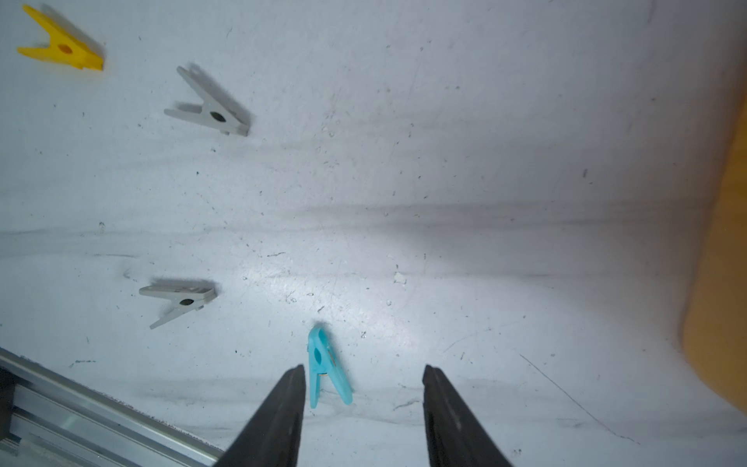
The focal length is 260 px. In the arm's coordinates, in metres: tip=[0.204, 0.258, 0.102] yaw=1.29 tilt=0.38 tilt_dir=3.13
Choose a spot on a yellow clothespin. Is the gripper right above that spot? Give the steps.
Yellow clothespin: pixel (66, 51)
Where the gripper would land: (380, 295)
Gap right in the image: about -0.213 m
Gap up in the image: about 0.155 m
Image right, in the arm's axes = (cos(yaw), sin(yaw)) = (cos(1.29), sin(1.29)) = (0.277, 0.961)
Image up, in the arm's axes = (-sin(yaw), cos(yaw)) = (-0.961, 0.277)
Move = gap right * image right + gap up * image up = -0.213 * (0.277, 0.961) + 0.155 * (-0.961, 0.277) = (-0.208, -0.162) m
Goal = tip + move = (0.204, 0.258) + (-0.208, -0.162) = (-0.004, 0.096) m
Distance to move = sqrt((-0.208)^2 + (-0.162)^2) = 0.264 m
Lined up (within 0.02 m)? 0.264 >= 0.02, so no
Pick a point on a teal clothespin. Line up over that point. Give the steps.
Teal clothespin: pixel (323, 364)
Where the gripper would land: (380, 295)
Gap right in the image: about -0.039 m
Gap up in the image: about -0.046 m
Image right, in the arm's axes = (cos(yaw), sin(yaw)) = (cos(1.29), sin(1.29)) = (0.277, 0.961)
Image up, in the arm's axes = (-sin(yaw), cos(yaw)) = (-0.961, 0.277)
Move = gap right * image right + gap up * image up = -0.039 * (0.277, 0.961) + (-0.046) * (-0.961, 0.277) = (0.033, -0.050) m
Goal = tip + move = (0.204, 0.258) + (0.033, -0.050) = (0.237, 0.208) m
Distance to move = sqrt(0.033^2 + (-0.050)^2) = 0.060 m
Lined up before the move (within 0.02 m)? 0.060 >= 0.02, so no
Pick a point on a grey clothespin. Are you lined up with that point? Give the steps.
Grey clothespin: pixel (214, 115)
Where the gripper would land: (380, 295)
Gap right in the image: about -0.111 m
Gap up in the image: about 0.114 m
Image right, in the arm's axes = (cos(yaw), sin(yaw)) = (cos(1.29), sin(1.29)) = (0.277, 0.961)
Image up, in the arm's axes = (-sin(yaw), cos(yaw)) = (-0.961, 0.277)
Move = gap right * image right + gap up * image up = -0.111 * (0.277, 0.961) + 0.114 * (-0.961, 0.277) = (-0.140, -0.075) m
Goal = tip + move = (0.204, 0.258) + (-0.140, -0.075) = (0.064, 0.183) m
Distance to move = sqrt((-0.140)^2 + (-0.075)^2) = 0.159 m
Lined up (within 0.02 m)? 0.159 >= 0.02, so no
